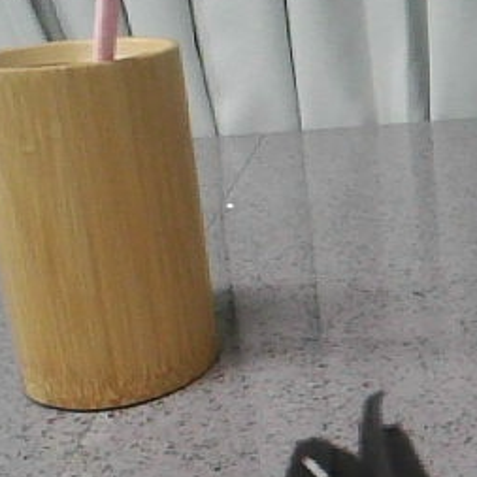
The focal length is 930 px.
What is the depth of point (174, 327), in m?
0.357
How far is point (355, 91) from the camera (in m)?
0.767
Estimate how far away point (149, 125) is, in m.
0.331
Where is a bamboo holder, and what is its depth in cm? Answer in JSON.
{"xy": [82, 142], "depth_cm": 31.8}
